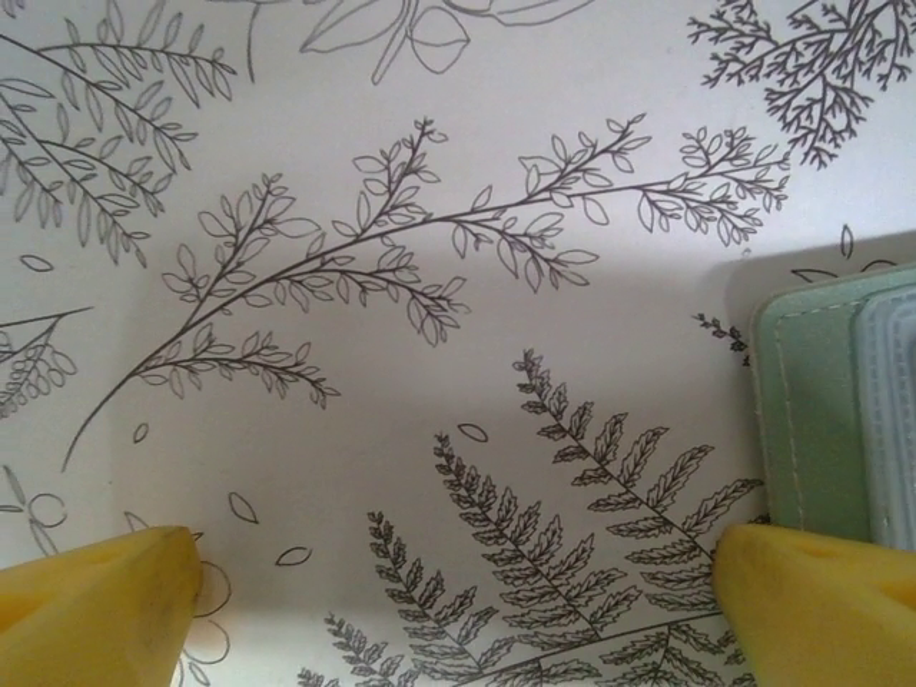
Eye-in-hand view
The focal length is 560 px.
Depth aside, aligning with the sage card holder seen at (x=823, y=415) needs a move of 5.4 centimetres right and 2.4 centimetres up.
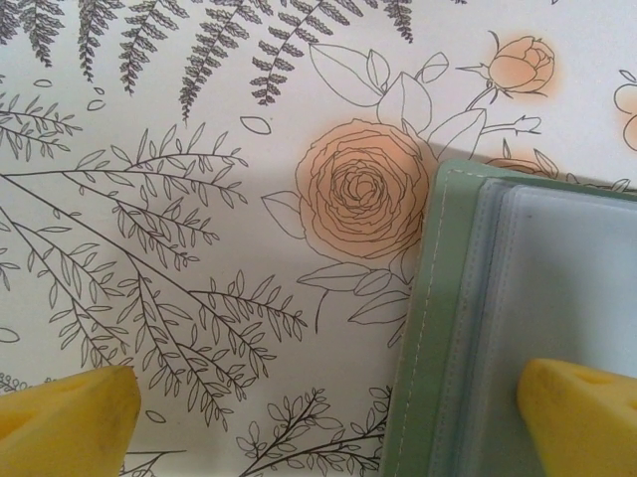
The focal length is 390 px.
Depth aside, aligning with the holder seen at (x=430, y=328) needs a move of 2.5 centimetres right and 1.0 centimetres up.
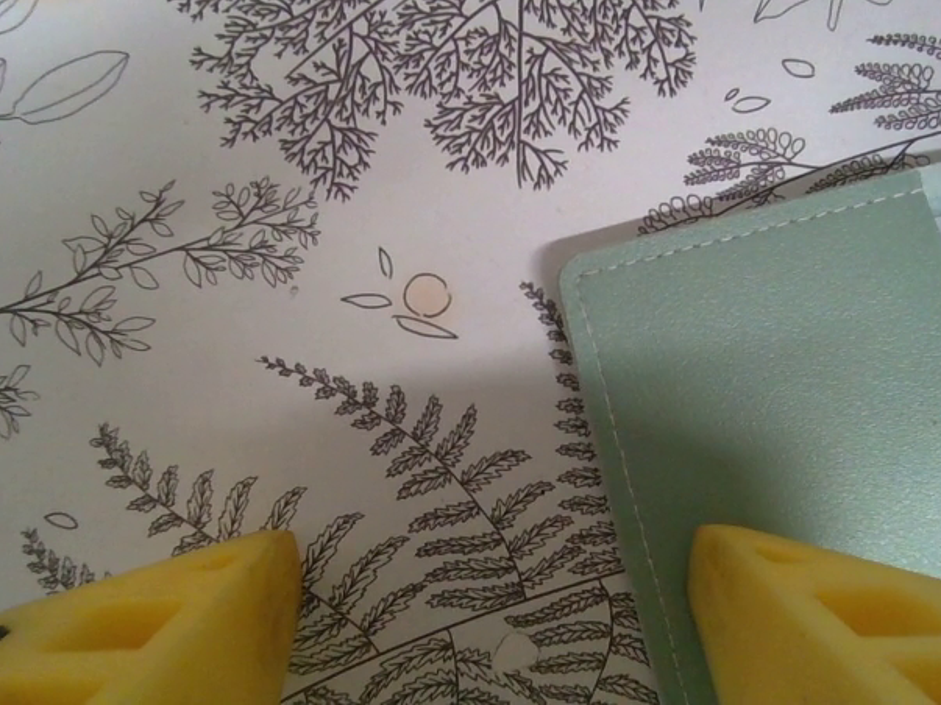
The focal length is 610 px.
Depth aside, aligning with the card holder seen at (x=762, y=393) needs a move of 4.0 centimetres right and 2.3 centimetres up.
